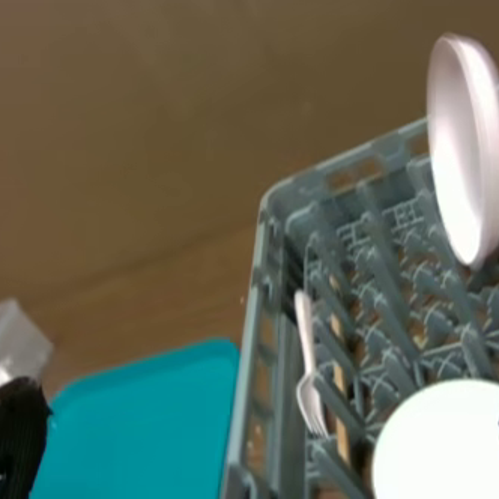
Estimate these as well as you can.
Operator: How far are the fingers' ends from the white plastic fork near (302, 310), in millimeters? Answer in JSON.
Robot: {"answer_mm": 375}
